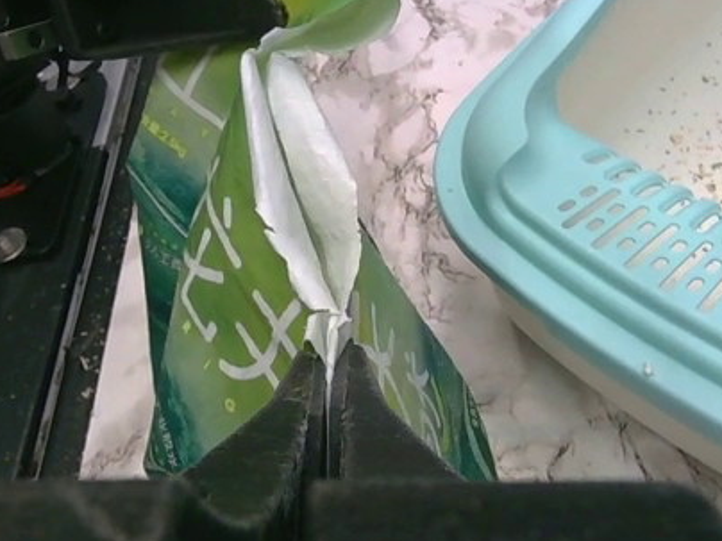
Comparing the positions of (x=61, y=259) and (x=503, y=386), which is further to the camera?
(x=61, y=259)

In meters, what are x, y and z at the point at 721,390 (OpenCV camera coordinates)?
(0.120, 0.040, 0.232)

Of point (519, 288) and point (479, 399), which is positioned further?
point (479, 399)

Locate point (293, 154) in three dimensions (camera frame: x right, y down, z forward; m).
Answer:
(-0.015, -0.026, 0.157)

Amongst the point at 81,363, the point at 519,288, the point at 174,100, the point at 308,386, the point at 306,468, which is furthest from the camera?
the point at 81,363

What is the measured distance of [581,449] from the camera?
324 millimetres

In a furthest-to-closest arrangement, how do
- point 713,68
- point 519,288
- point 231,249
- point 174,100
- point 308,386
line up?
point 713,68, point 519,288, point 174,100, point 231,249, point 308,386

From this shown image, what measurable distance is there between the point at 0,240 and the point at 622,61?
1.395ft

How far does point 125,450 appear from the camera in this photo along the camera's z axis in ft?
1.20

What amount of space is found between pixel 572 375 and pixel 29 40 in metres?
0.28

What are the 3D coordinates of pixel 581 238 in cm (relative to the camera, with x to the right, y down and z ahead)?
(8.3, -1.2, 26.5)

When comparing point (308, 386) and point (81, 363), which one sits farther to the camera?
point (81, 363)

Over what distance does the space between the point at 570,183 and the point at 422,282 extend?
133 millimetres

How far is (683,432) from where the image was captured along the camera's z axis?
0.27 m

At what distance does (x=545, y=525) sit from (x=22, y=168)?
536 mm

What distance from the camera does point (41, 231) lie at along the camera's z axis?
472mm

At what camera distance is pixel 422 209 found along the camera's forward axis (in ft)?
1.42

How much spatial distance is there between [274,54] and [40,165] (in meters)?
0.40

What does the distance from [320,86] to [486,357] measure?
26.6 cm

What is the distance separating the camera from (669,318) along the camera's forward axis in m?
0.24

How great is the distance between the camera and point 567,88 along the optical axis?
1.052 feet

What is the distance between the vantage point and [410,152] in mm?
468

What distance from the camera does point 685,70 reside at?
463mm
